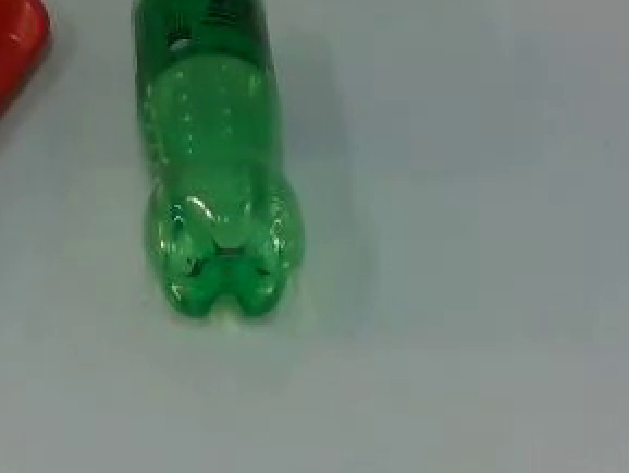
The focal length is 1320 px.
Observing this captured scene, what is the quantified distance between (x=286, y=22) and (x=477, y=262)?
18.0 cm

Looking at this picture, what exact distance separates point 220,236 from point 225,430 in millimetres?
70

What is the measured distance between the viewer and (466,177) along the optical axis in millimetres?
573

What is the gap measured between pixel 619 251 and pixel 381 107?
128mm

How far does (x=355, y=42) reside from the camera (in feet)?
2.108

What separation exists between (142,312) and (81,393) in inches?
1.80

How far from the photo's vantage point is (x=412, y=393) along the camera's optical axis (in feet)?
1.598

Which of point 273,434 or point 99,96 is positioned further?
point 99,96

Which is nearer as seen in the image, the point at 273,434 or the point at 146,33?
the point at 273,434

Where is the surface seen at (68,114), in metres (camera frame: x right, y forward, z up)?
(-0.111, 0.602, 0.055)

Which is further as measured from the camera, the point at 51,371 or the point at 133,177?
the point at 133,177

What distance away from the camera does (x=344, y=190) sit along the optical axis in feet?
1.860

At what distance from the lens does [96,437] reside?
18.47 inches

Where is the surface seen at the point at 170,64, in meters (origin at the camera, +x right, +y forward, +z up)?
(-0.057, 0.536, 0.068)

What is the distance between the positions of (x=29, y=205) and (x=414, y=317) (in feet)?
0.559

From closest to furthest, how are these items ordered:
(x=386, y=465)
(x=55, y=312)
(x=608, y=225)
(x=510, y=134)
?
1. (x=386, y=465)
2. (x=55, y=312)
3. (x=608, y=225)
4. (x=510, y=134)

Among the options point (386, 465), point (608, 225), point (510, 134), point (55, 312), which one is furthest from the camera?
point (510, 134)

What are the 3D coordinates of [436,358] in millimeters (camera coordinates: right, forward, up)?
(46, 499, -46)

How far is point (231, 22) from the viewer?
552 mm

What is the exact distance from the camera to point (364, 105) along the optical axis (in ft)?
1.998

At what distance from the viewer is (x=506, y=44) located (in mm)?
642

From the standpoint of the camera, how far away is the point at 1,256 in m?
0.536

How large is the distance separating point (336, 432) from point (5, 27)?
27.7 cm
